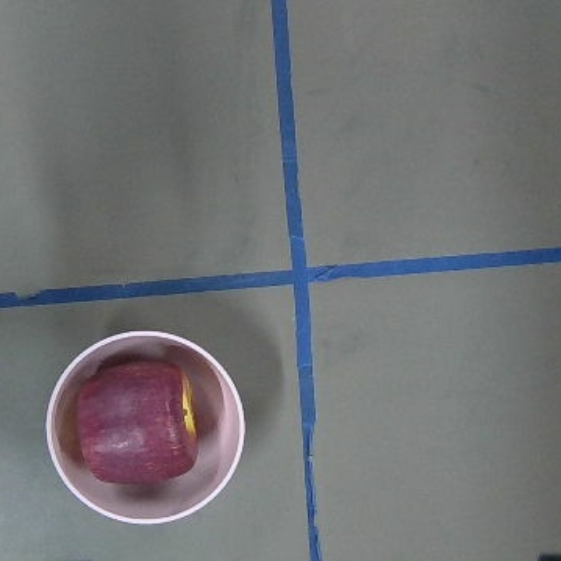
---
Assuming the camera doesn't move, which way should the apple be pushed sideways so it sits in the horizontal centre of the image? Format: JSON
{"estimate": "right"}
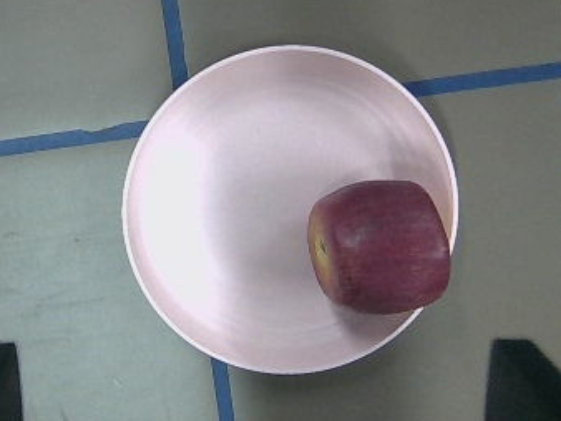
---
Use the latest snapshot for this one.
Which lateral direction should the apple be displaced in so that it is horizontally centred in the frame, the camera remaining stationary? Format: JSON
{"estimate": "left"}
